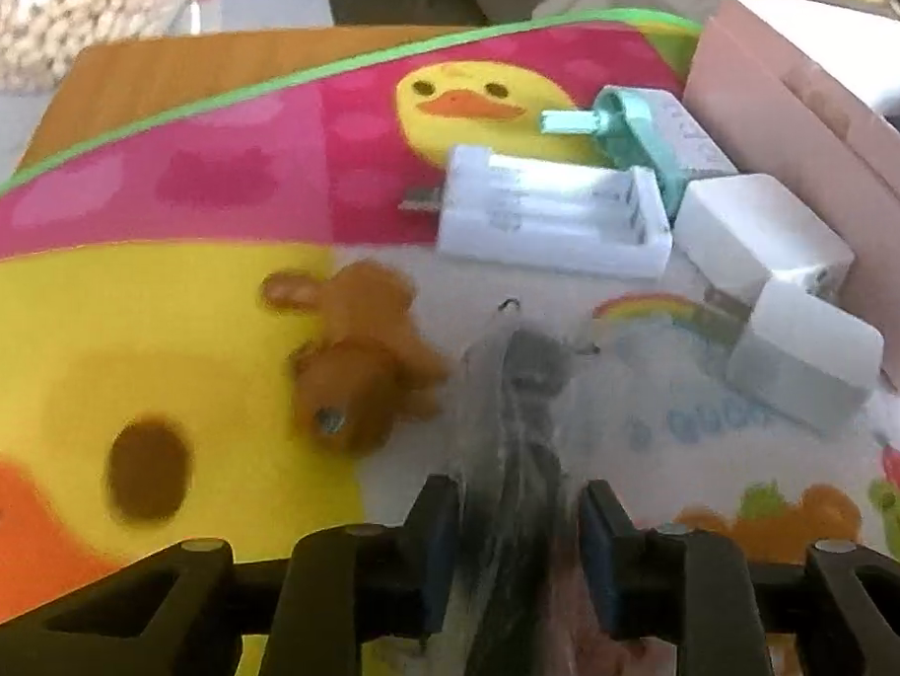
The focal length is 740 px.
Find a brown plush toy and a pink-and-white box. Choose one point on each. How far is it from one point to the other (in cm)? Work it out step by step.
Brown plush toy: pixel (368, 373), depth: about 16.8 cm
Pink-and-white box: pixel (796, 84), depth: about 27.0 cm
Gap across the image: about 18.1 cm
Depth gap = 27.0 - 16.8 = 10.2 cm
Distance = sqrt(gap across the image^2 + depth gap^2) = sqrt(18.1^2 + 10.2^2) = 20.8 cm
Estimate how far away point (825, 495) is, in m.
0.192
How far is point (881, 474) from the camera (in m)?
0.201
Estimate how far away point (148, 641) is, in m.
0.068
